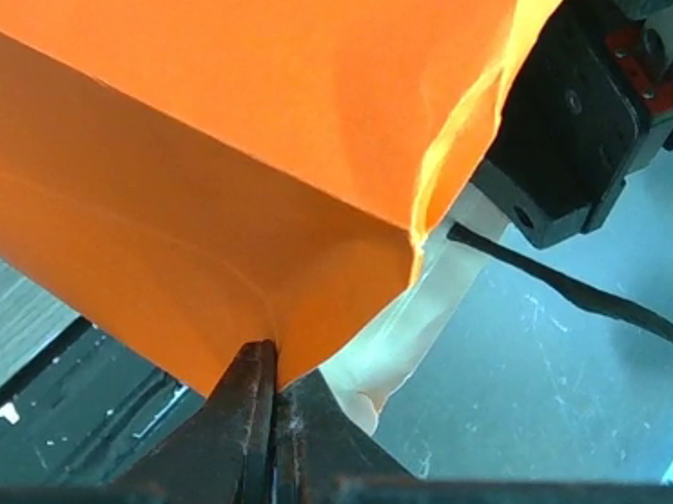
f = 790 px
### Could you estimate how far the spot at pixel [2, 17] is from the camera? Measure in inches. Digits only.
4.8

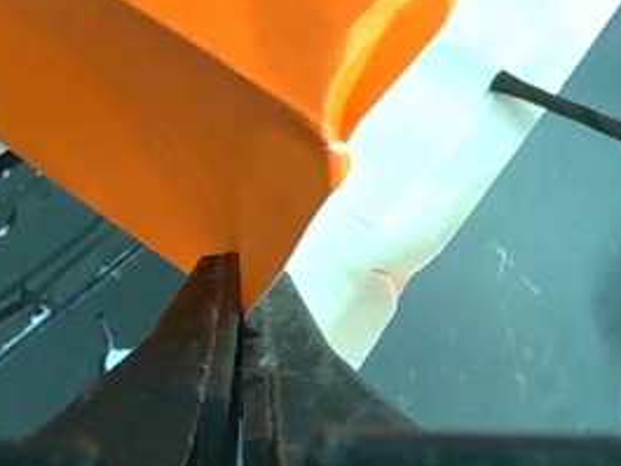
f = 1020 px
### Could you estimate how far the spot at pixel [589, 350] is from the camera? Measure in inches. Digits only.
25.3

